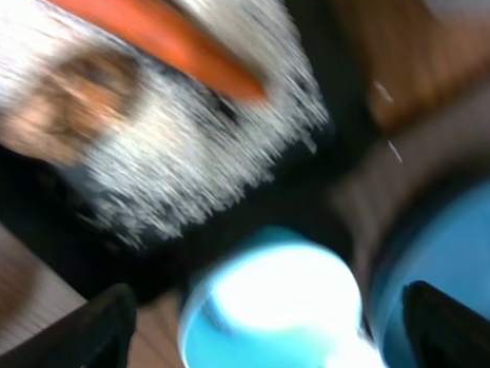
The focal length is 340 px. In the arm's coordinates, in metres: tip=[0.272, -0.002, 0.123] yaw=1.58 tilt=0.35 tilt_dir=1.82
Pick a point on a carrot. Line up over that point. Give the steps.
Carrot: pixel (128, 11)
Spot straight below the gripper: (197, 159)
Gap right in the image ≈ -0.029 m
Gap up in the image ≈ 0.080 m
Image right, in the arm's axes = (cos(yaw), sin(yaw)) = (cos(1.58), sin(1.58)) = (-0.009, 1.000)
Image up, in the arm's axes = (-sin(yaw), cos(yaw)) = (-1.000, -0.009)
Move = gap right × image right + gap up × image up = -0.029 × (-0.009, 1.000) + 0.080 × (-1.000, -0.009) = (-0.080, -0.030) m
New position = tip + move = (0.272, -0.002) + (-0.080, -0.030) = (0.192, -0.032) m
Distance to move = √((-0.080)² + (-0.030)²) = 0.085 m
Lined up already (within 0.02 m)? 0.085 ≥ 0.02, so no
